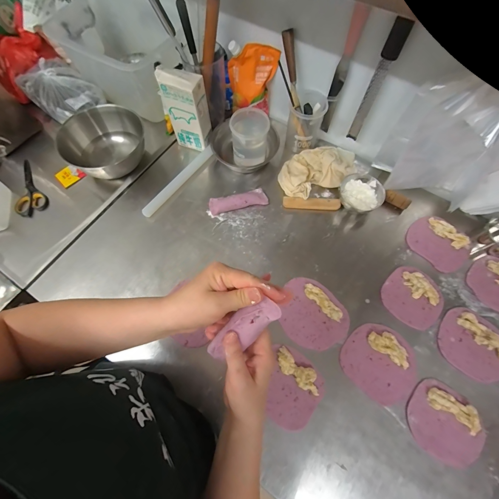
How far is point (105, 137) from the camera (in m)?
0.667
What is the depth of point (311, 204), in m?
0.693
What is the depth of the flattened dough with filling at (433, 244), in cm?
65.0
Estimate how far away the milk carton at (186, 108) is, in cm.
69.3
